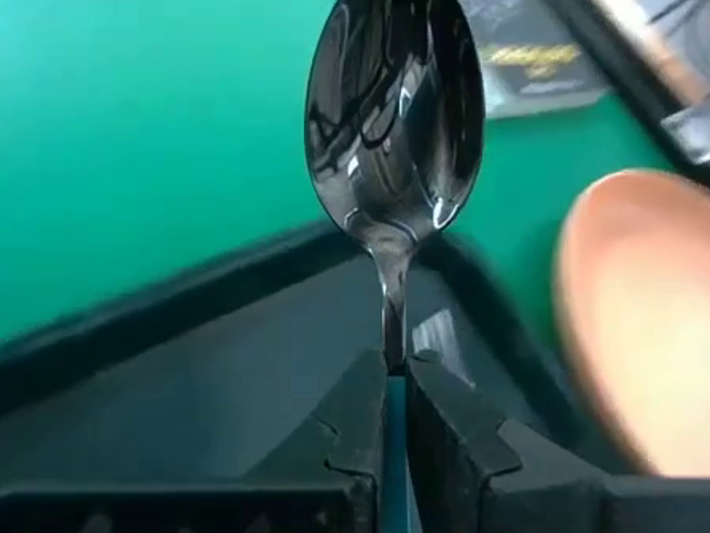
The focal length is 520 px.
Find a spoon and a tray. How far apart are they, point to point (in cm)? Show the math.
Spoon: at (394, 118), depth: about 10.8 cm
Tray: at (156, 390), depth: about 20.6 cm
Difference in the image plane: about 11.6 cm
Depth difference = 20.6 - 10.8 = 9.8 cm
Straight-line distance = sqrt(difference in the image plane^2 + depth difference^2) = sqrt(11.6^2 + 9.8^2) = 15.2 cm
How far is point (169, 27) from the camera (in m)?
0.298
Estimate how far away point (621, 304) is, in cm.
33.7
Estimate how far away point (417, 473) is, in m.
0.085
